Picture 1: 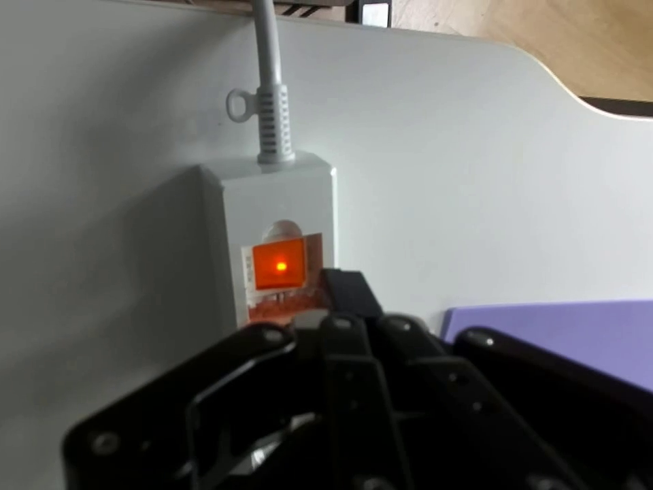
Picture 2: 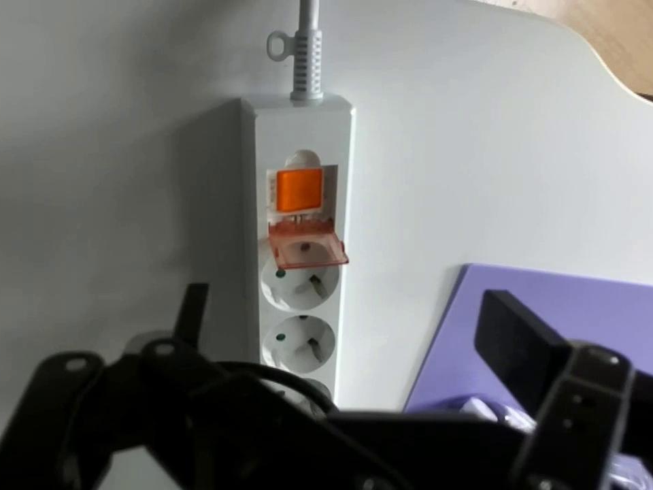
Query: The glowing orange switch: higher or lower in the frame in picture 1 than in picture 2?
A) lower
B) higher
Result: A) lower
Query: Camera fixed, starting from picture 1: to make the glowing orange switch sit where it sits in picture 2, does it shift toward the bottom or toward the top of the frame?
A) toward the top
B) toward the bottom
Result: A) toward the top
